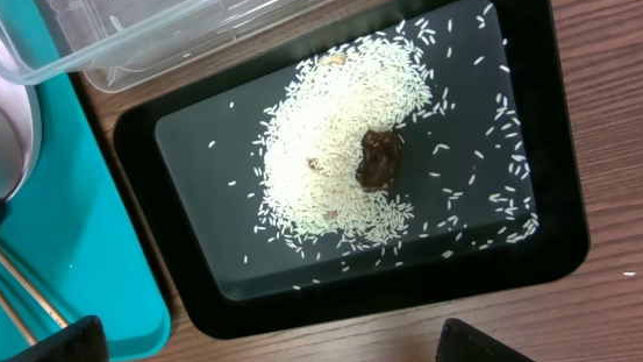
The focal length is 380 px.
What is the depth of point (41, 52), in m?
0.211
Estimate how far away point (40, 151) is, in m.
0.327
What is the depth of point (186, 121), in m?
0.288
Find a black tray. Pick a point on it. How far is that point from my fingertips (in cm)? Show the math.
Where the fingertips would meet: pixel (269, 338), depth ≈ 9.5 cm
Black tray: pixel (241, 298), depth ≈ 32.6 cm
Ahead = object depth - fingertip depth = 32.6 - 9.5 = 23.1 cm
Right of the fingertips ≈ -2.5 cm
Down from the fingertips ≈ 5.0 cm
Distance = sqrt(ahead^2 + right^2 + down^2) = sqrt(23.1^2 + (-2.5)^2 + 5.0^2) = 23.8 cm
